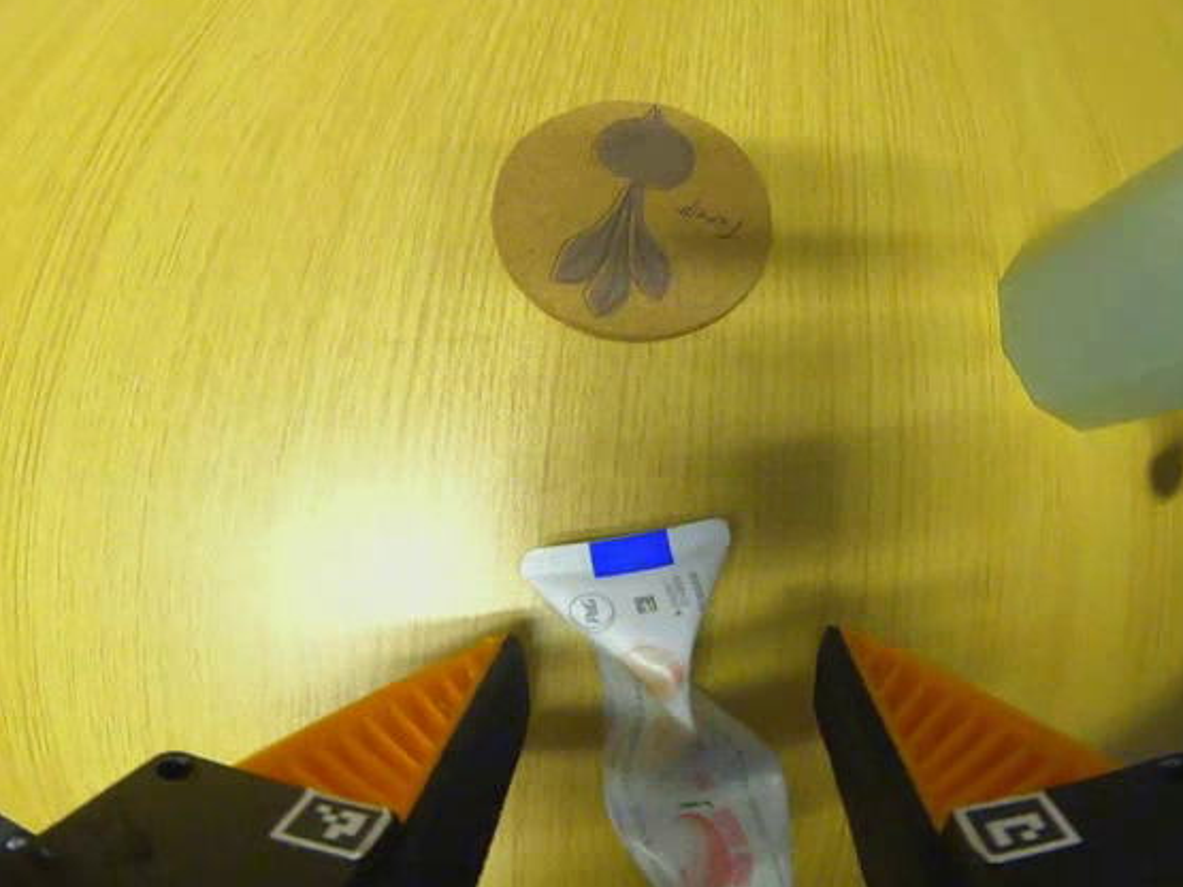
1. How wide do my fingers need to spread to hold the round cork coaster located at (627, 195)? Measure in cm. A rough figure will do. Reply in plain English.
The round cork coaster located at (627, 195) measures 7 cm across.
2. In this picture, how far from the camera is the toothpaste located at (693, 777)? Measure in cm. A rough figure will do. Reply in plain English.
The toothpaste located at (693, 777) is at a depth of 12 cm.
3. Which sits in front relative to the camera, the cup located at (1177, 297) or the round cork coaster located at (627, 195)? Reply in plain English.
The nearer to the camera, of the cup located at (1177, 297) and the round cork coaster located at (627, 195), is the cup.
